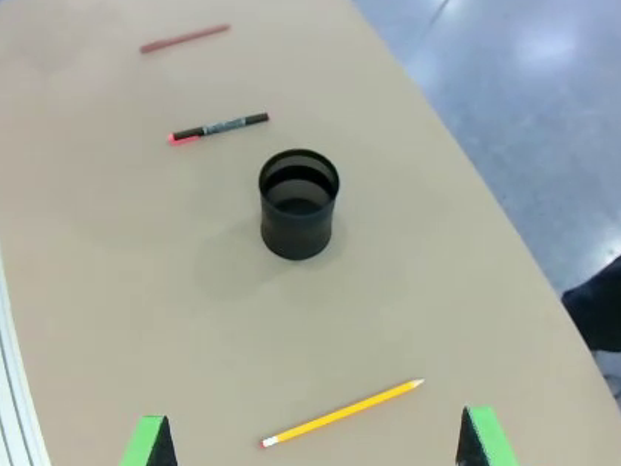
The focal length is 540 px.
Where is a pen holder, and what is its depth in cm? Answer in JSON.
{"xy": [299, 184], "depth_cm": 59.8}
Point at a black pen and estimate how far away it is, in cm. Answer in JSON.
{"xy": [184, 136], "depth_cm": 66.4}
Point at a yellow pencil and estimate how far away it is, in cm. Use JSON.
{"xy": [411, 385], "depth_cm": 54.5}
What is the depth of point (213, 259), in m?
0.604
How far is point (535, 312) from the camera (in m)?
0.590
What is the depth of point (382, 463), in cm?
51.7
